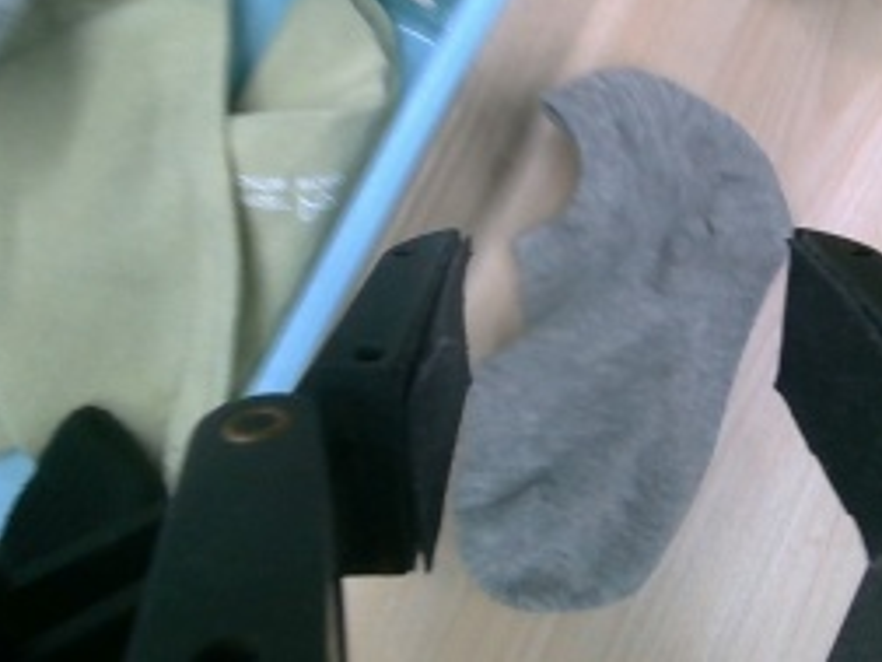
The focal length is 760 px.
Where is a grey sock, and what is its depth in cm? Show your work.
Pixel: (596, 404)
Edge pixels: (553, 608), (687, 96)
Size in the image = √((687 - 553)² + (608 - 96)²) = 529 px
Actual size ≈ 14.2 cm
Distance = focal length × actual size / size in the image = 760 × 14.2 / 529 = 20.4 cm
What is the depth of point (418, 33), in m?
0.201
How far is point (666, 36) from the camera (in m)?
0.220
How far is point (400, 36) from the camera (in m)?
0.200
